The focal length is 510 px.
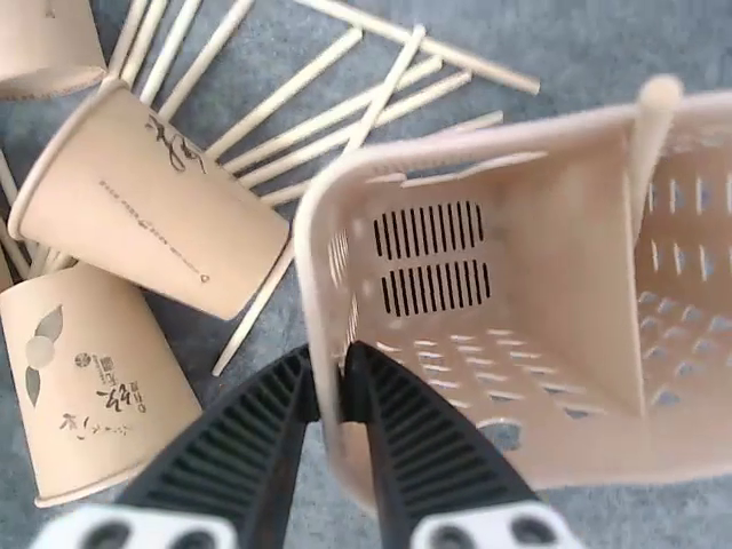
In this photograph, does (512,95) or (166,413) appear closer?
(166,413)

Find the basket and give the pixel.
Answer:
(538, 263)

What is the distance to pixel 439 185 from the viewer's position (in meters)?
0.241

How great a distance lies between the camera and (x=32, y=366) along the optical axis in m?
0.209

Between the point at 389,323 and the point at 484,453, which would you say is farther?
the point at 389,323

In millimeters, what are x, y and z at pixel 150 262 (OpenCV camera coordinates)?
(-89, -5, 203)

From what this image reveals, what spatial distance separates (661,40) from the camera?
0.835 ft

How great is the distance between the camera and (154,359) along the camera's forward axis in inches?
8.93

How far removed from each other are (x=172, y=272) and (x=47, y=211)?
4.8 cm

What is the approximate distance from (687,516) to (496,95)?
24.4cm

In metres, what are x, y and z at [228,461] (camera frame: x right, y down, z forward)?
(-0.026, 0.033, 0.091)

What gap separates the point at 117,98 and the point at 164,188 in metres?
0.037

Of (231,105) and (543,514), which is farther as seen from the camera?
(231,105)

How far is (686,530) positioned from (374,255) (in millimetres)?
224

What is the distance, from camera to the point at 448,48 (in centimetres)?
25.3

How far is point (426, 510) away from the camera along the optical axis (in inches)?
3.17

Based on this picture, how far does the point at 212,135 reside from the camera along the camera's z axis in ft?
0.842

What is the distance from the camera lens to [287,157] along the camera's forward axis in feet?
0.844
